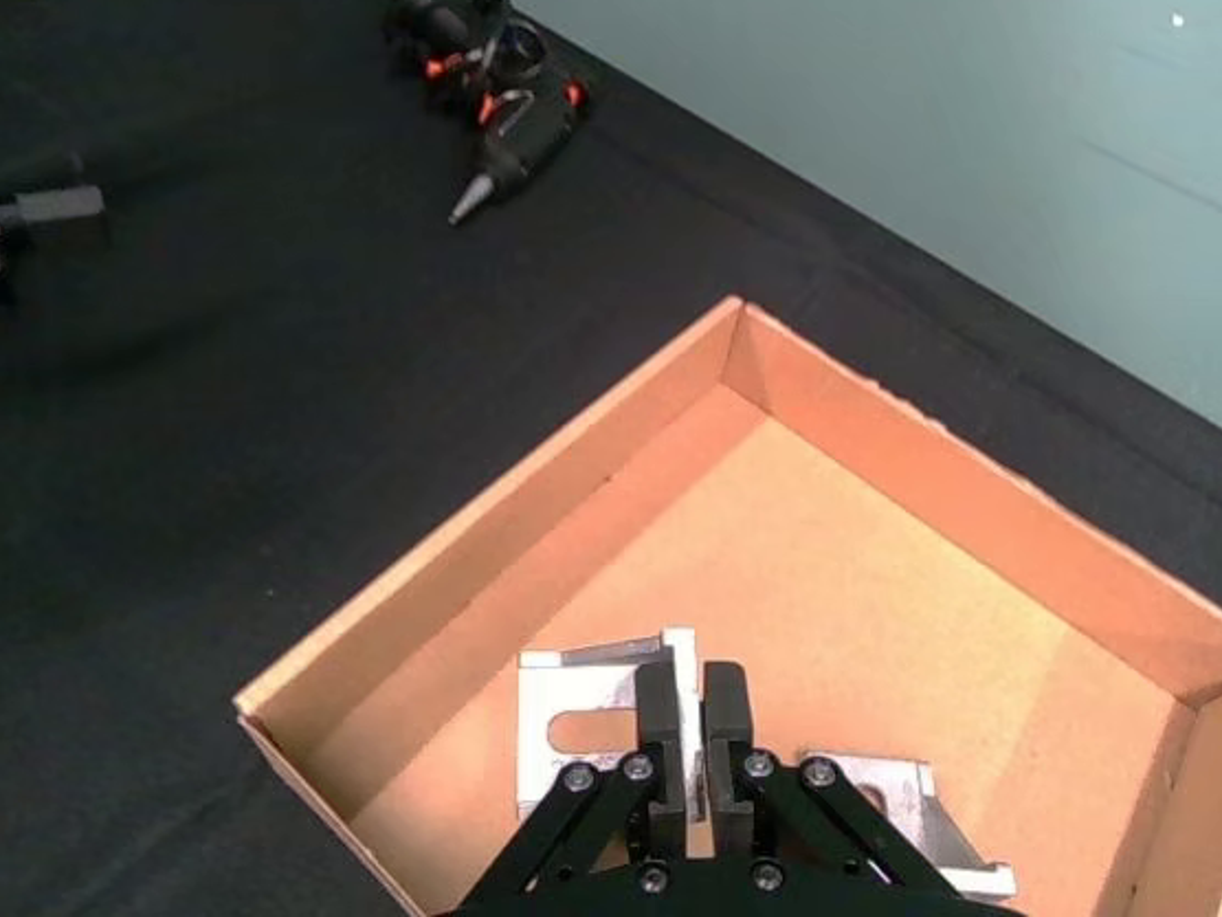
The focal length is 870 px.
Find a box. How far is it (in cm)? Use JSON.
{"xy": [915, 608], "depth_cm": 27.8}
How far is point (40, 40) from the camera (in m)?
0.421
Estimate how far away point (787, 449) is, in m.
0.313
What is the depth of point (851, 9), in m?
0.653
